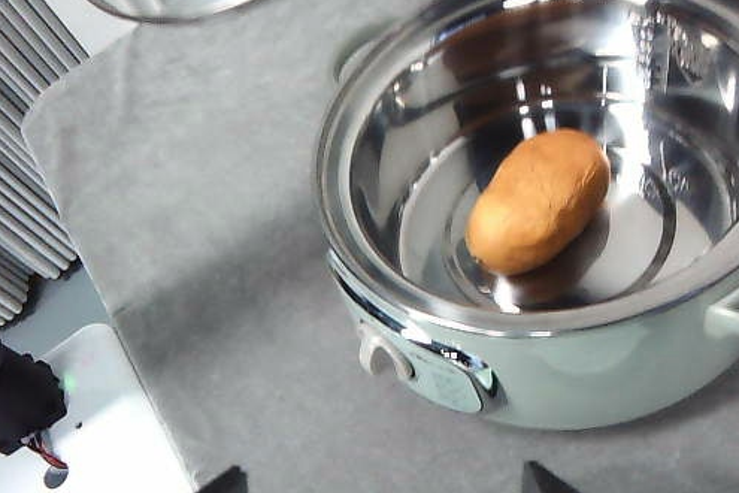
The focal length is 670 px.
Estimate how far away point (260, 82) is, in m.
0.62
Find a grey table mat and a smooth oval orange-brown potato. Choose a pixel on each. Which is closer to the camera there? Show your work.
Grey table mat: pixel (266, 344), depth ~ 48.3 cm
Smooth oval orange-brown potato: pixel (536, 199), depth ~ 35.3 cm
Comparison: 35.3 < 48.3
Closer to the camera: smooth oval orange-brown potato
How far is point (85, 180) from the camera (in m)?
0.62
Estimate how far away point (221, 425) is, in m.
0.46
